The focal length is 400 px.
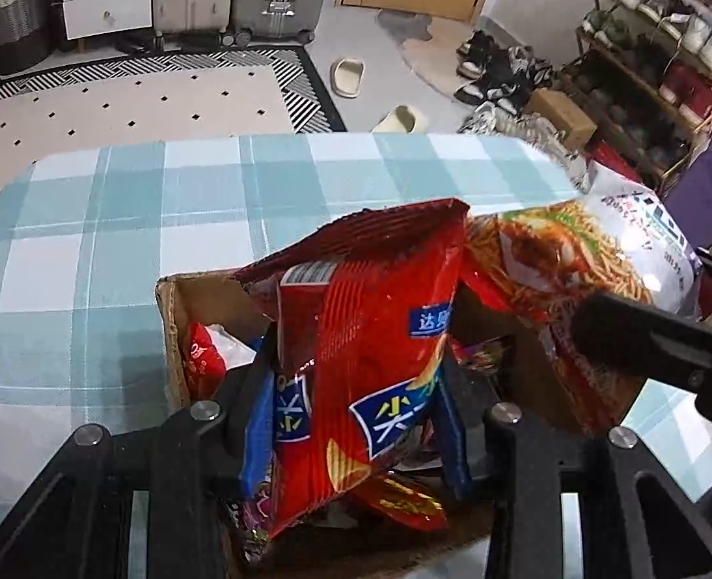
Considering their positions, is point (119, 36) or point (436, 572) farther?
point (119, 36)

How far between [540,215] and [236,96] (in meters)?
1.238

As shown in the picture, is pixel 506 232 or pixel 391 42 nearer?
pixel 506 232

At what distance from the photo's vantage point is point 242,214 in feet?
1.111

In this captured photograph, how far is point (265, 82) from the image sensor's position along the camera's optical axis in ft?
3.890

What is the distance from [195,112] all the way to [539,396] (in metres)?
1.157

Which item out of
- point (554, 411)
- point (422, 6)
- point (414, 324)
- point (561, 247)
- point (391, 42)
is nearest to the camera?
point (414, 324)

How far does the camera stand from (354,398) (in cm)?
8.8

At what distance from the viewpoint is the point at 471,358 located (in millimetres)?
245

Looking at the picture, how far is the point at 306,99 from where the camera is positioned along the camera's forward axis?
1.179 metres

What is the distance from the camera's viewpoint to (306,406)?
91mm

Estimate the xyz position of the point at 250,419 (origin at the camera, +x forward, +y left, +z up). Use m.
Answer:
(0.078, 0.021, -0.027)

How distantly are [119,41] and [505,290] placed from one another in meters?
1.649

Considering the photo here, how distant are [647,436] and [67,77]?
1.732 metres

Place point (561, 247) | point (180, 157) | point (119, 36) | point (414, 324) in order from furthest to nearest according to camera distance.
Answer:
point (119, 36)
point (180, 157)
point (561, 247)
point (414, 324)

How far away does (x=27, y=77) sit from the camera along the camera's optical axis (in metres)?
0.949

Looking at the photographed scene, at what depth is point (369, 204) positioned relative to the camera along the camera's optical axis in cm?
37.3

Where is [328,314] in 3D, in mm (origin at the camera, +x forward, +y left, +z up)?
(88, 6, -6)

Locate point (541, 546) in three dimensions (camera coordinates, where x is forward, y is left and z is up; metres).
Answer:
(0.047, -0.027, -0.040)

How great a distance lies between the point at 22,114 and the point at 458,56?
6.171ft

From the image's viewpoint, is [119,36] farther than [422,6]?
No

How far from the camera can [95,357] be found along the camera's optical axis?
0.241 meters

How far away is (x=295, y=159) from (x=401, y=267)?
1.105 ft
